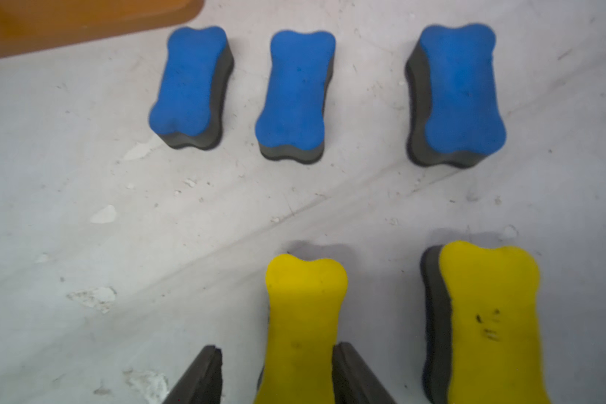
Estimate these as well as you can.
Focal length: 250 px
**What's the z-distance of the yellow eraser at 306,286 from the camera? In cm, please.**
11.3

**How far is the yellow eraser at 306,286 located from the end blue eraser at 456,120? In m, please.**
0.104

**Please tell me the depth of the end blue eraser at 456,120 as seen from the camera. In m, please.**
0.120

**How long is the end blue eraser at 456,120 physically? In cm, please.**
6.8

